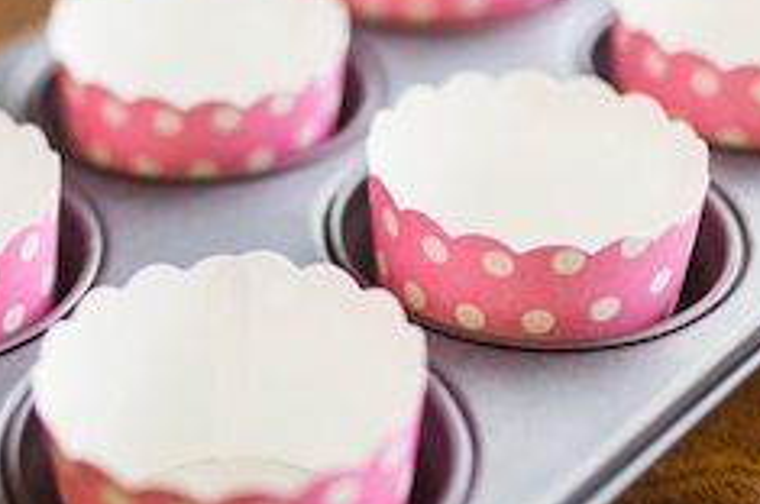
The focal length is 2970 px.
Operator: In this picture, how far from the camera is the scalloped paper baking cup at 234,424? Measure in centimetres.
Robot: Around 60.1 cm.
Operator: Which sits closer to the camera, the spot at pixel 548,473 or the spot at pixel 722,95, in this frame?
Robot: The spot at pixel 548,473.
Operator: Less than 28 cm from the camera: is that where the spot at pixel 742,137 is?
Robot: No.
